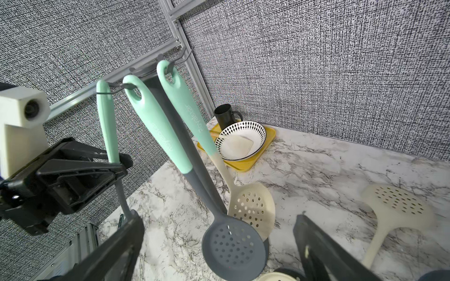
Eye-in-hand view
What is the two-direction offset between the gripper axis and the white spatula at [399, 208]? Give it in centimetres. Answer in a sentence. Go 34.5cm right and 16.3cm down.
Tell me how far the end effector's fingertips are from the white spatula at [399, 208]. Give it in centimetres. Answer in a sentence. The white spatula at [399, 208] is 41.2cm away.
